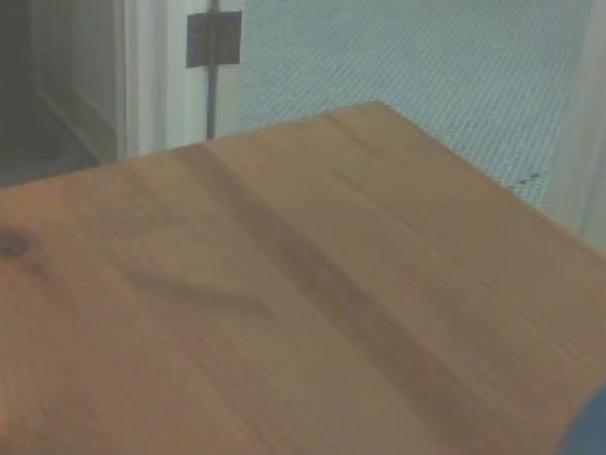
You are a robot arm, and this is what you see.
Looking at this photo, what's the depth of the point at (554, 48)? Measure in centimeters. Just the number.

248.2

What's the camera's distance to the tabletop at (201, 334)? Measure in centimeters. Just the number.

44.2

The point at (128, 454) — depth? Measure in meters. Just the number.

0.386

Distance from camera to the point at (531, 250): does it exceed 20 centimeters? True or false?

True

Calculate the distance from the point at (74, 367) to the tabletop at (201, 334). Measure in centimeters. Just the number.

5.4

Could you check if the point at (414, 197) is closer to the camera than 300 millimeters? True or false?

False

